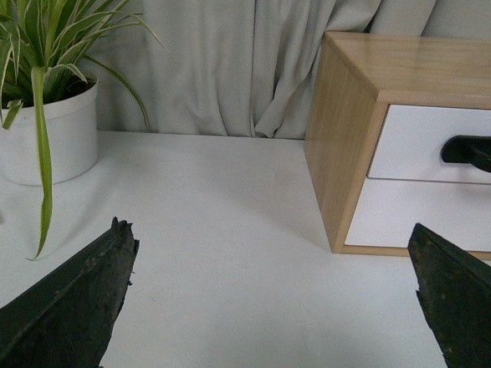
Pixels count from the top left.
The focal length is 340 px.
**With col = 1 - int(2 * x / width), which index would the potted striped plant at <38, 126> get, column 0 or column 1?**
Column 1

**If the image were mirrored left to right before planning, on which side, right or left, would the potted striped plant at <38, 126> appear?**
Right

